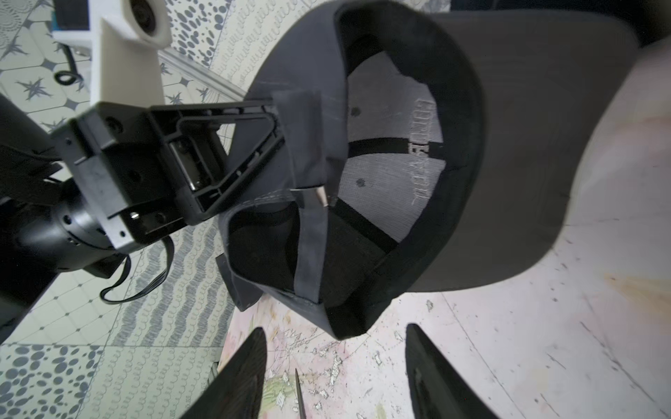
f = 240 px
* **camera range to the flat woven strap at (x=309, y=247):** 6 in
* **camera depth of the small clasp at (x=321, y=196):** 5 in
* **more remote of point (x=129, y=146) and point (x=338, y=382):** Point (x=338, y=382)
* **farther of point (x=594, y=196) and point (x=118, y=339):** Point (x=118, y=339)
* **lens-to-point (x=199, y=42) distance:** 23 in
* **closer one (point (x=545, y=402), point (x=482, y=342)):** Point (x=545, y=402)
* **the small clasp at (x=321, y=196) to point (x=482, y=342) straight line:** 7 in
